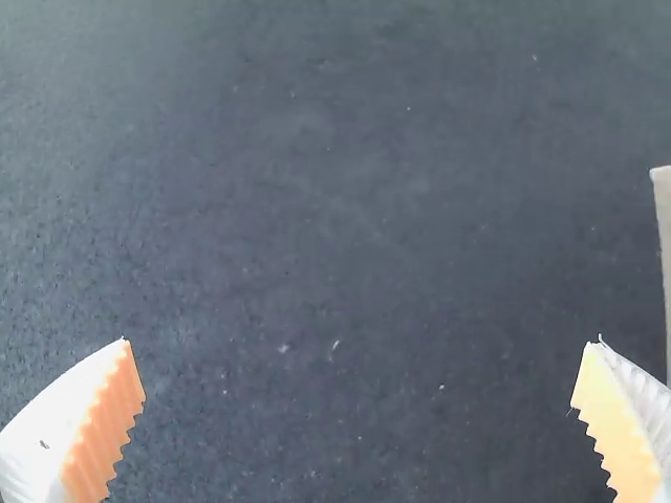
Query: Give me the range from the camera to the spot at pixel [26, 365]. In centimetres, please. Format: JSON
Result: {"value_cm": 27.2}
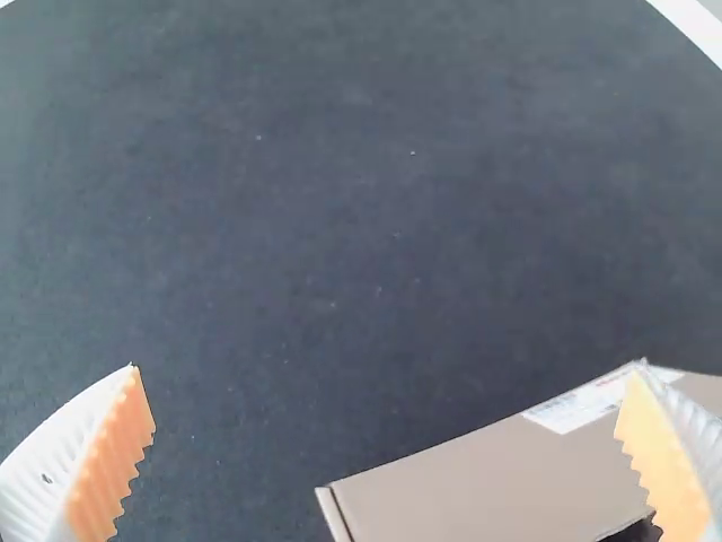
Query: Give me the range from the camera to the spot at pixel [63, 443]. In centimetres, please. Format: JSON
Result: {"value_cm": 9.7}
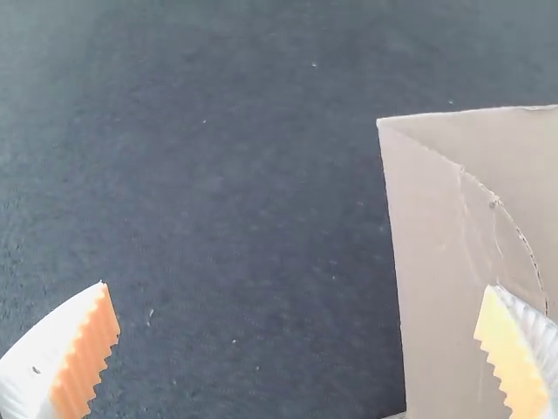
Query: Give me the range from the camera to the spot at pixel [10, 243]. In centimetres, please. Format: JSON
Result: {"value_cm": 29.9}
